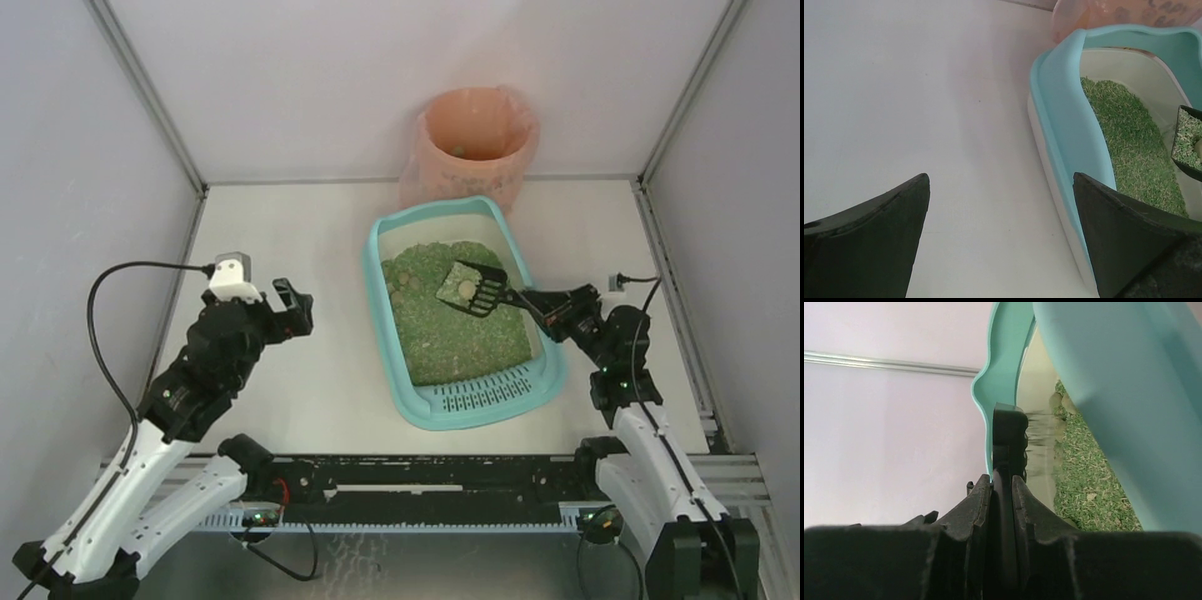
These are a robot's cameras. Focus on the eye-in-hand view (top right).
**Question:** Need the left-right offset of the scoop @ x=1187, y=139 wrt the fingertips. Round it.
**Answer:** Right: 25 cm.

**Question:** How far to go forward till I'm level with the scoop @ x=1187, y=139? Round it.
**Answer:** About 13 cm.

